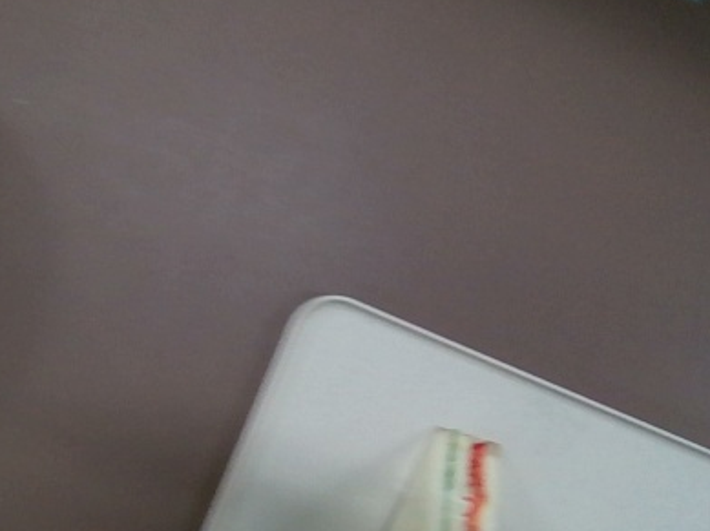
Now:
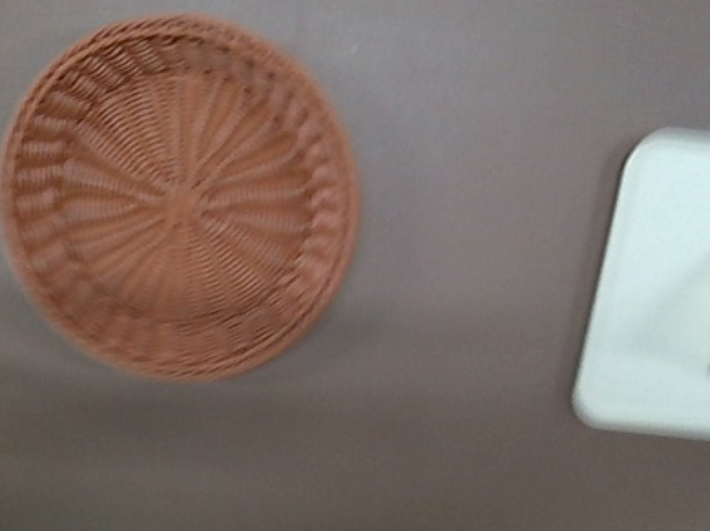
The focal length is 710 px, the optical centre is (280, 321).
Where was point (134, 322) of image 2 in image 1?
out of view
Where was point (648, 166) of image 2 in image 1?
[323, 331]
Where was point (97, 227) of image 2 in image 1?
out of view
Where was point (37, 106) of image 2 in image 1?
out of view
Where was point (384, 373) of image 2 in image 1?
out of view
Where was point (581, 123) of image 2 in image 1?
[256, 258]
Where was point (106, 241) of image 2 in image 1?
out of view
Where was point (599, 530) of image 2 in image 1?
out of view
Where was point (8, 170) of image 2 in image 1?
out of view
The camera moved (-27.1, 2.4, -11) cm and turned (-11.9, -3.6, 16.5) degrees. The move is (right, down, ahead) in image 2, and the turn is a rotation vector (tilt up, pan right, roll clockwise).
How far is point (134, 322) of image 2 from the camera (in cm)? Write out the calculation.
In image 1: out of view, so can't triangulate
Estimated depth ≈ 63.1 cm
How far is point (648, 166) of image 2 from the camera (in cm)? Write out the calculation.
In image 1: (323, 331)
Lens distortion: small
Corrected for the turn = (323, 331) rotated by (11.9, 3.6, -16.5) degrees = (348, 164)
Shift in x = 348 - 648 = -300 px
Pixels from centre = 348 - 280 = 68 px
Depth = (focal length × move right - pixels from centre × move ahead) / shift = (710 × (-27.1) - 68 × (-11)) / (-300) = (-19241 - (-748)) / (-300) = -18493 / (-300) = 61.6 cm
